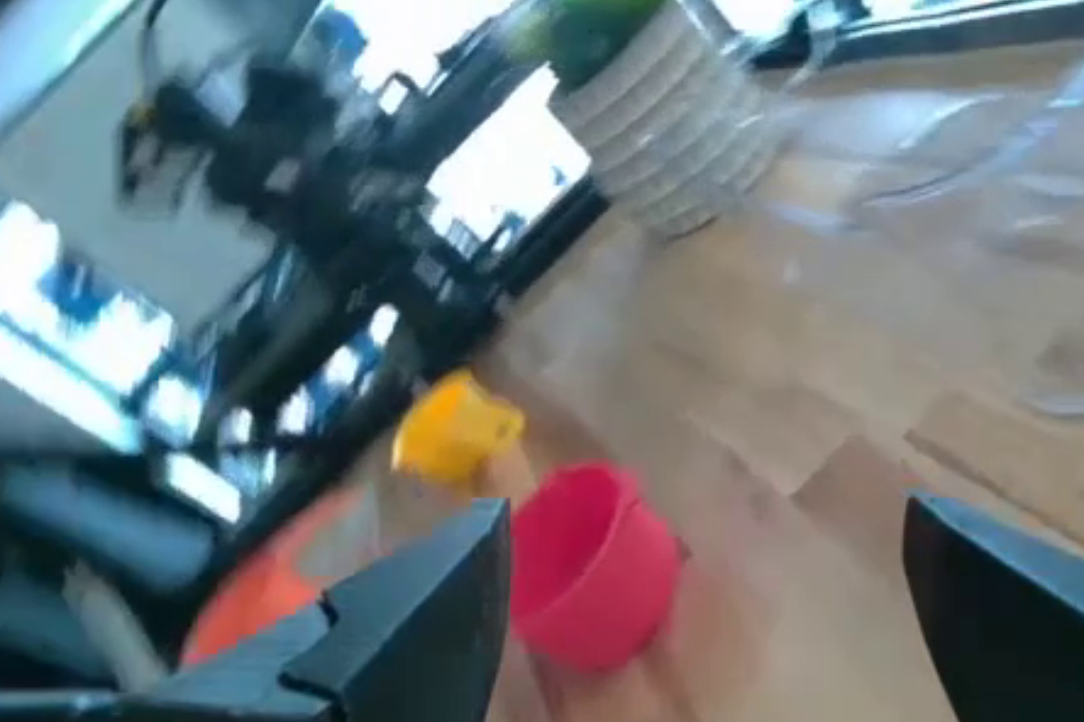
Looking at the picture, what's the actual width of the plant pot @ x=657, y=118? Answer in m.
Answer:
0.123
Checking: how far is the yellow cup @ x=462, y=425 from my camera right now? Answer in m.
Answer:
0.494
